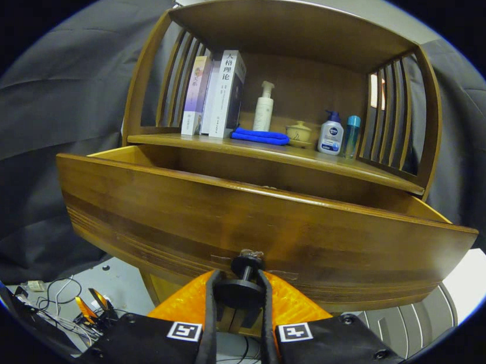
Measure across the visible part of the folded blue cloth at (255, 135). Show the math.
True span: about 13.7 cm
Opposite edges: (231, 132), (290, 140)
Apparent span = sqrt((290 - 231)^2 + (140 - 132)^2) = 60 px
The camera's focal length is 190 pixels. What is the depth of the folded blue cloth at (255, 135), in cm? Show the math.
Depth = focal length * true span / apparent span = 190 * 13.7 / 60 = 43.4 cm
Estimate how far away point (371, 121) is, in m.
0.440
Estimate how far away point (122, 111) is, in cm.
69.6
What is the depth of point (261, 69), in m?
0.489
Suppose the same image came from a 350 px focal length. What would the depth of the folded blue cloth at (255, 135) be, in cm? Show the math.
Depth = focal length * true span / apparent span = 350 * 13.7 / 60 = 79.9 cm
